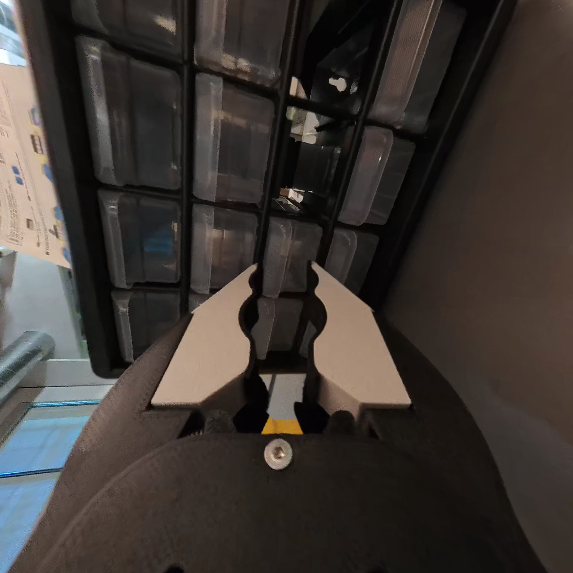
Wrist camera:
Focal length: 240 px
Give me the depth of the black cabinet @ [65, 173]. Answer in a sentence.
The range from the camera to the black cabinet @ [65, 173] is 0.112 metres.
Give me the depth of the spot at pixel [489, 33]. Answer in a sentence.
The range from the camera to the spot at pixel [489, 33] is 0.119 metres.
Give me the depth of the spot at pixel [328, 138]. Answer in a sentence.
The range from the camera to the spot at pixel [328, 138] is 0.169 metres.
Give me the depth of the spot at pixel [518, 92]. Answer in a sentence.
The range from the camera to the spot at pixel [518, 92] is 0.119 metres.
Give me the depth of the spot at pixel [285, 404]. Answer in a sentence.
The range from the camera to the spot at pixel [285, 404] is 0.430 metres.
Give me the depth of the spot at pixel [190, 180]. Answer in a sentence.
The range from the camera to the spot at pixel [190, 180] is 0.134 metres.
